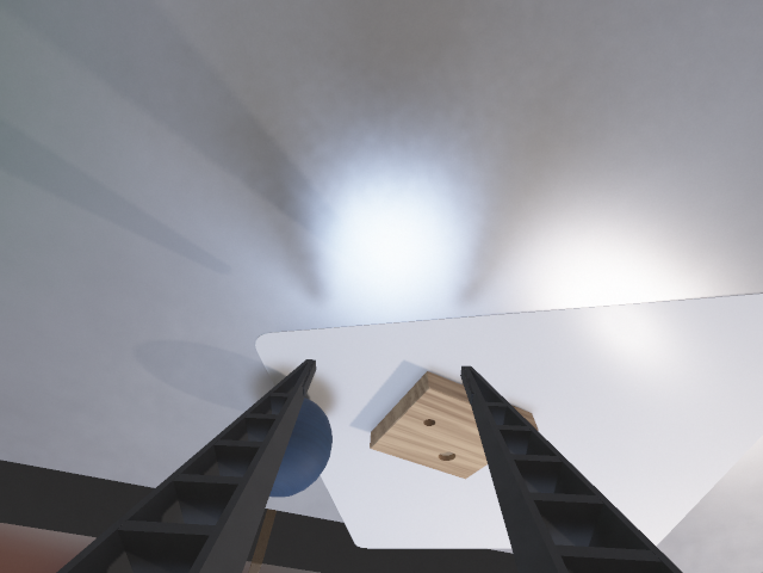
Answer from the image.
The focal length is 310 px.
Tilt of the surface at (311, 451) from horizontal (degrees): 64
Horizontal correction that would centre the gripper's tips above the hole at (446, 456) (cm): 12.4
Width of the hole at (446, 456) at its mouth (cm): 1.3
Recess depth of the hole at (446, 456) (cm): 0.4
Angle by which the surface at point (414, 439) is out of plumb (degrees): 90
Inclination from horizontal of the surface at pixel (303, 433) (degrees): 77
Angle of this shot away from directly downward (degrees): 34
